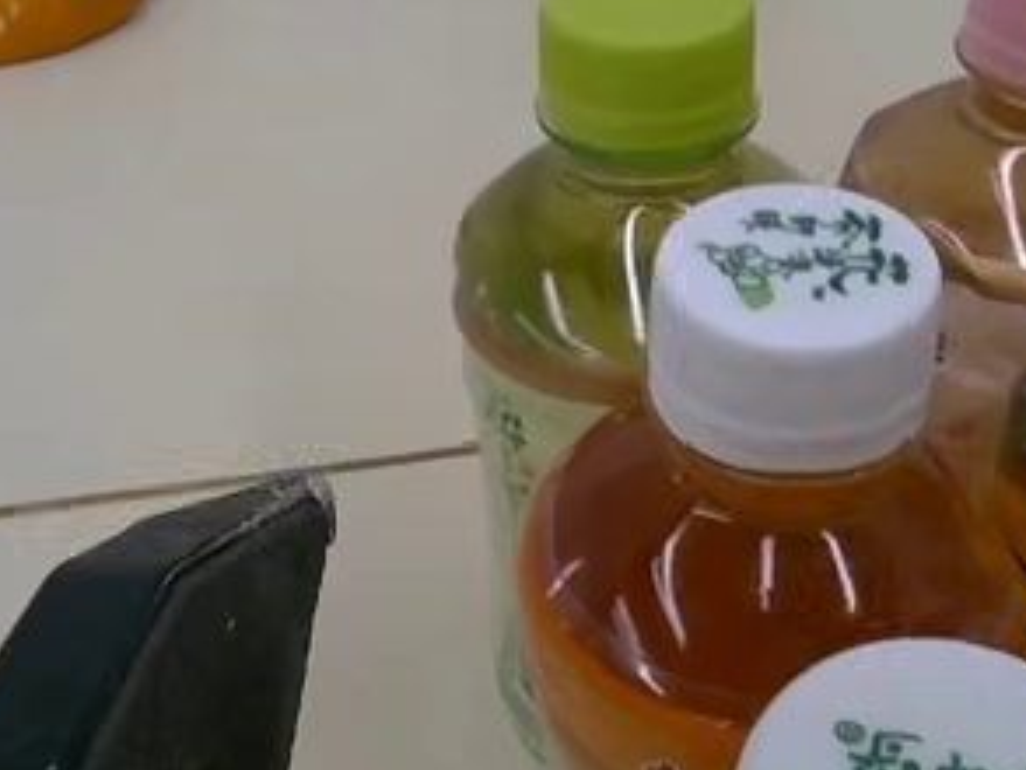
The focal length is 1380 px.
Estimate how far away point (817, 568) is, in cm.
14.4
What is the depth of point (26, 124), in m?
0.447
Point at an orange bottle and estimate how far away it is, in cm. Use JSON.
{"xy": [751, 526], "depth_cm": 14.5}
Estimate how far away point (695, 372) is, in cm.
13.3
